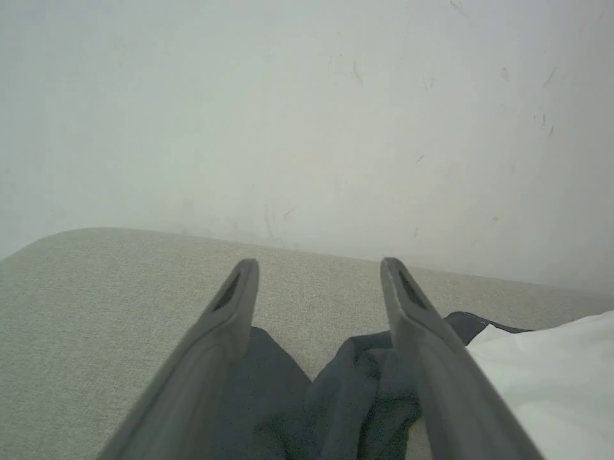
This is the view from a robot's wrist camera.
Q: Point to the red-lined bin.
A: not in this picture
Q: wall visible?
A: yes
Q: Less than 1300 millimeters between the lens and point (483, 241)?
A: yes
